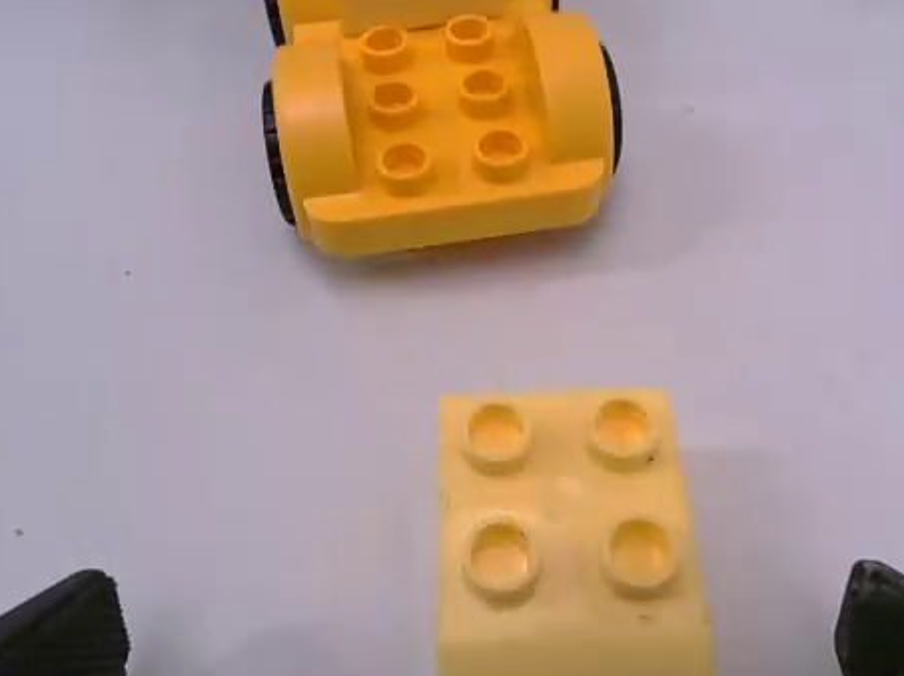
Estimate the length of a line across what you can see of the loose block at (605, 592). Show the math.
Physical span ≈ 3.0 cm
Edge pixels: (440, 592), (703, 592)
Span in the image = 703 − 440 = 263 px
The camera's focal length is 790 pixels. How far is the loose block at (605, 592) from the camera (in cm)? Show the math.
Distance = focal length × physical span / span in the image = 790 × 3.0 / 263 = 9.0 cm
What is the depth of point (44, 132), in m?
0.174
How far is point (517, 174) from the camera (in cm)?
13.2
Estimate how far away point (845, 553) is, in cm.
11.6
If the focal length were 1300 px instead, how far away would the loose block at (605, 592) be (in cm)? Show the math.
Distance = focal length × physical span / span in the image = 1300 × 3.0 / 263 = 14.8 cm
